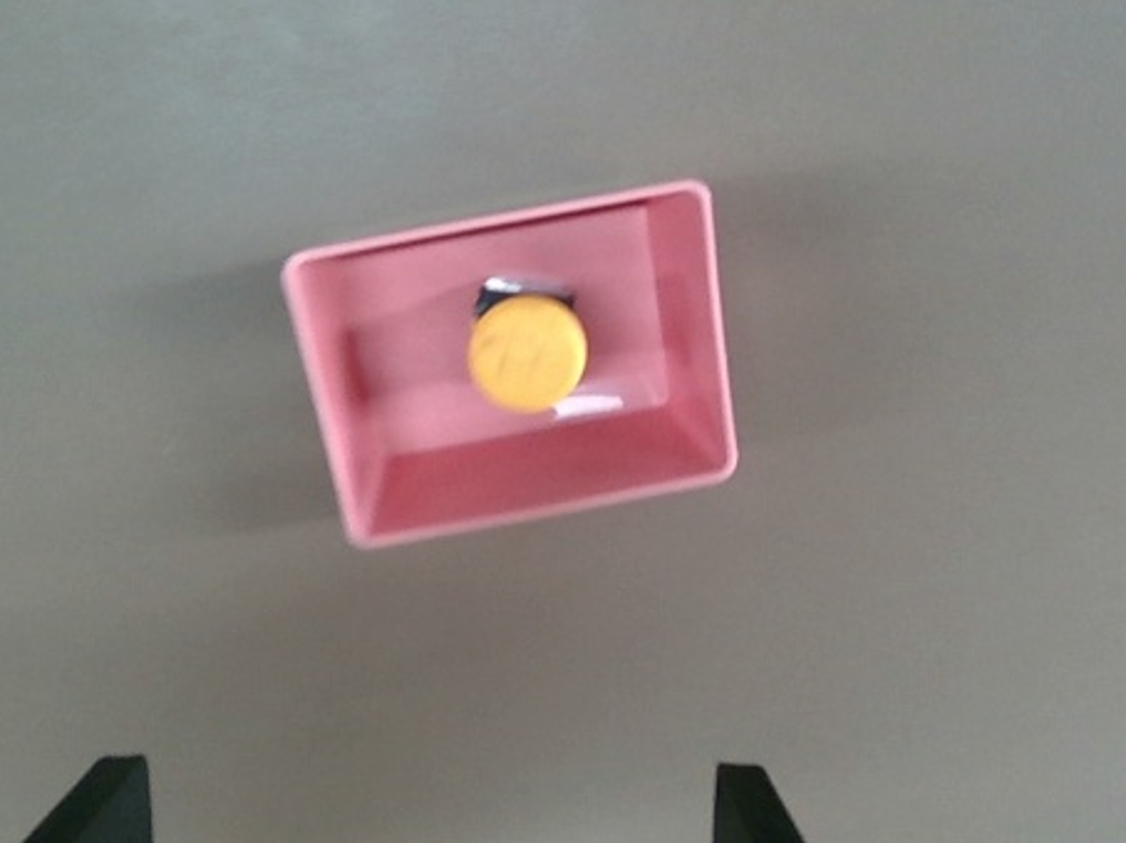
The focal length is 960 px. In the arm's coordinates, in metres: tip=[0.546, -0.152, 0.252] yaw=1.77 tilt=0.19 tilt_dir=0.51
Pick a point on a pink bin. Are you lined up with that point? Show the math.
Pink bin: pixel (412, 397)
Where the gripper would land: (437, 406)
Offset right in the image ≈ -0.010 m
Offset up in the image ≈ 0.004 m
Image right, in the arm's axes = (cos(yaw), sin(yaw)) = (cos(1.77), sin(1.77)) = (-0.198, 0.980)
Image up, in the arm's axes = (-sin(yaw), cos(yaw)) = (-0.980, -0.198)
Move = offset right · image right + offset up · image up = -0.010 · (-0.198, 0.980) + 0.004 · (-0.980, -0.198) = (-0.002, -0.011) m
Goal = tip + move = (0.546, -0.152) + (-0.002, -0.011) = (0.544, -0.163) m
Length of the move = √((-0.002)² + (-0.011)²) = 0.011 m
Lined up (within 0.02 m)? 0.011 < 0.02, so yes
